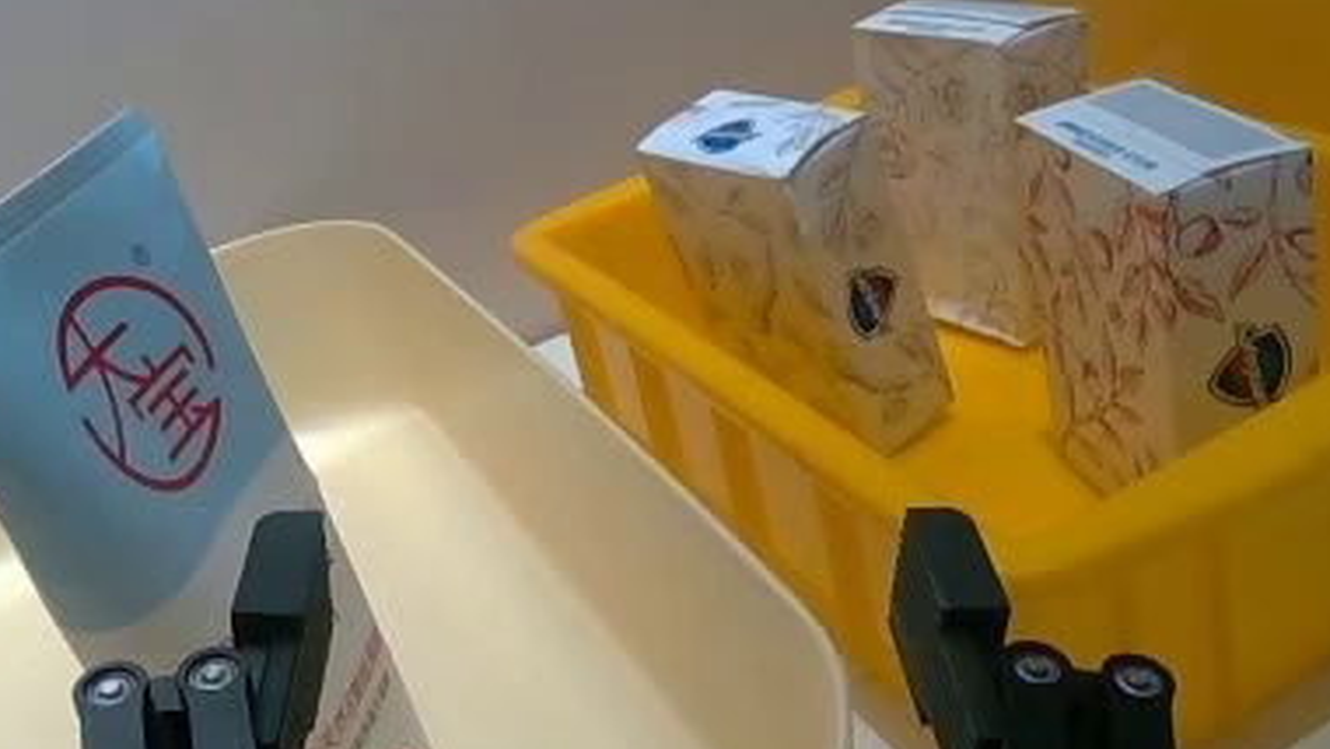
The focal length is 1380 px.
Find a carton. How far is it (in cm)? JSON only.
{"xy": [1174, 211], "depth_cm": 28.0}
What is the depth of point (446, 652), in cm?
36.7
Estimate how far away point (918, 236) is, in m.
0.445
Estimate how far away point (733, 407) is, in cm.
31.5
